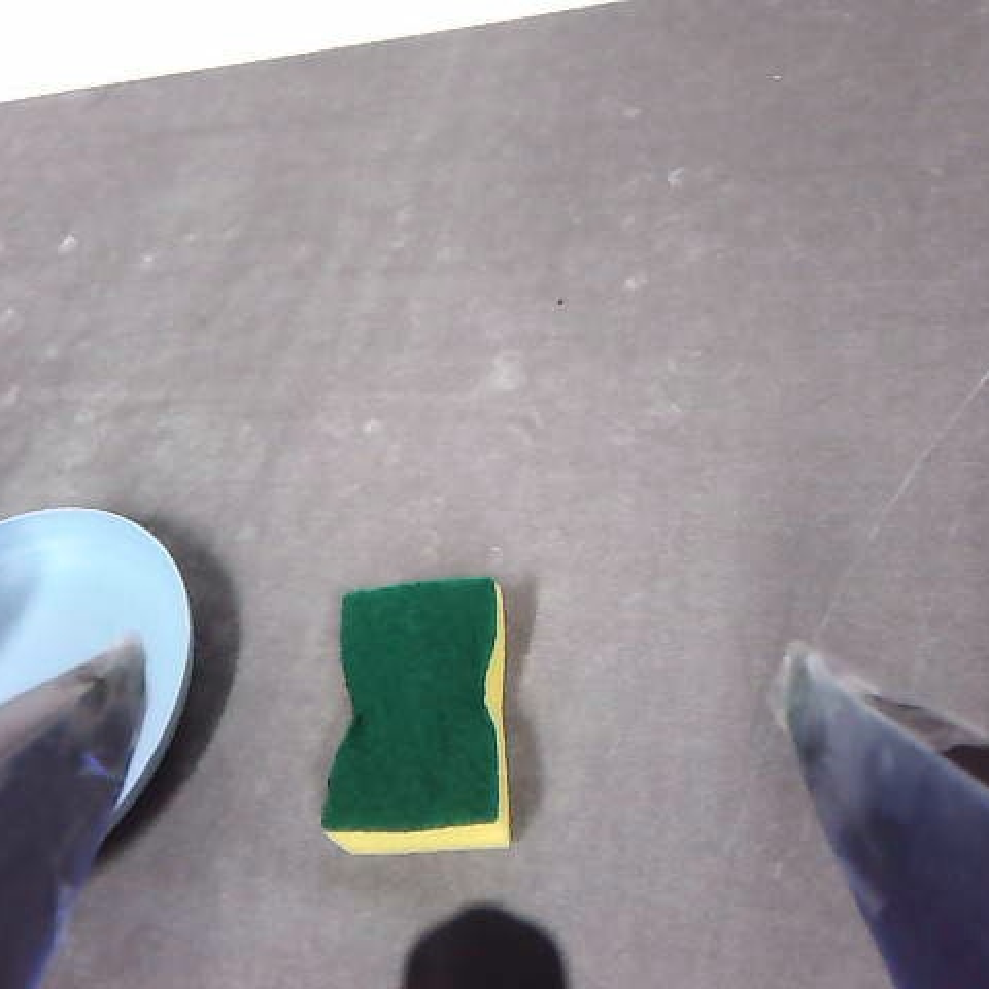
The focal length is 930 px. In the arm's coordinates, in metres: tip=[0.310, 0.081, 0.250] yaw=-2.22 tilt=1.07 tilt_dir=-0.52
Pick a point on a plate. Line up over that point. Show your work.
Plate: at (23, 621)
Spot straight below the gripper: below the image
Gap right in the image: about -0.278 m
Gap up in the image: about 0.178 m
Image right, in the arm's axes = (cos(yaw), sin(yaw)) = (cos(-2.22), sin(-2.22)) = (-0.605, -0.797)
Image up, in the arm's axes = (-sin(yaw), cos(yaw)) = (0.797, -0.605)
Move = gap right * image right + gap up * image up = -0.278 * (-0.605, -0.797) + 0.178 * (0.797, -0.605) = (0.310, 0.114) m
New position = tip + move = (0.310, 0.081) + (0.310, 0.114) = (0.620, 0.195) m
Length of the move = sqrt(0.310^2 + 0.114^2) = 0.330 m
Lined up before moving (within 0.02 m)? 0.330 >= 0.02, so no
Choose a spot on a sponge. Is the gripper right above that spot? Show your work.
Sponge: at (417, 711)
Spot straight below the gripper: below the image
Gap right in the image: about -0.065 m
Gap up in the image: about 0.096 m
Image right, in the arm's axes = (cos(yaw), sin(yaw)) = (cos(-2.22), sin(-2.22)) = (-0.605, -0.797)
Image up, in the arm's axes = (-sin(yaw), cos(yaw)) = (0.797, -0.605)
Move = gap right * image right + gap up * image up = -0.065 * (-0.605, -0.797) + 0.096 * (0.797, -0.605) = (0.116, -0.006) m
New position = tip + move = (0.310, 0.081) + (0.116, -0.006) = (0.426, 0.075) m
Length of the move = sqrt(0.116^2 + (-0.006)^2) = 0.116 m
Lined up (within 0.02 m)? 0.116 >= 0.02, so no
